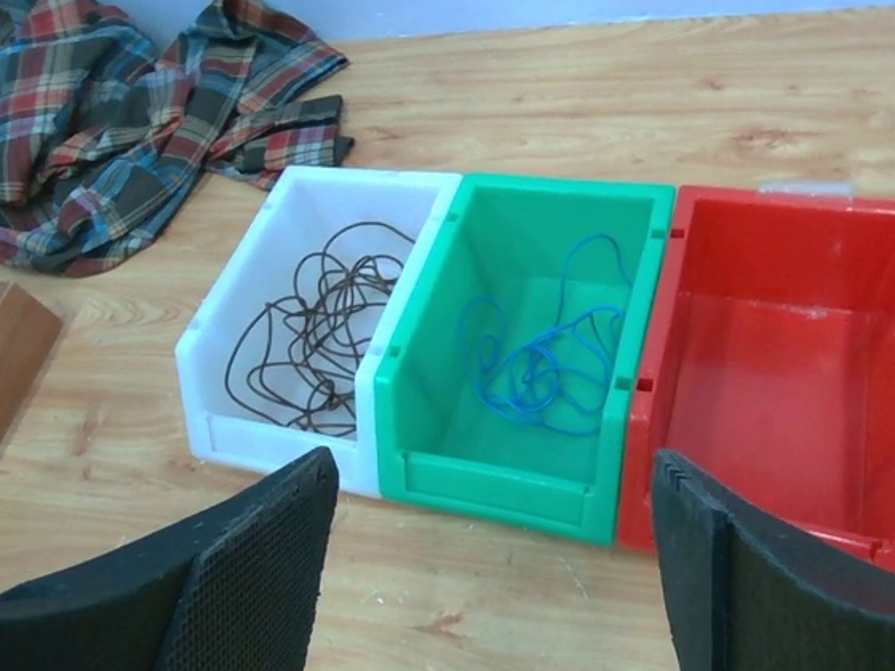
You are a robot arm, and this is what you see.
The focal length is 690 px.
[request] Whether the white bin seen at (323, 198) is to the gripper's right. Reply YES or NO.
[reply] NO
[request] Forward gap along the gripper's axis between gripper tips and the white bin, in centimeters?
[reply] 27.7 cm
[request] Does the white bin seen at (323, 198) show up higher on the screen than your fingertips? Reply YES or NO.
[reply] YES
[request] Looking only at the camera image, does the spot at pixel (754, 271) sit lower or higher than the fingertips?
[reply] higher
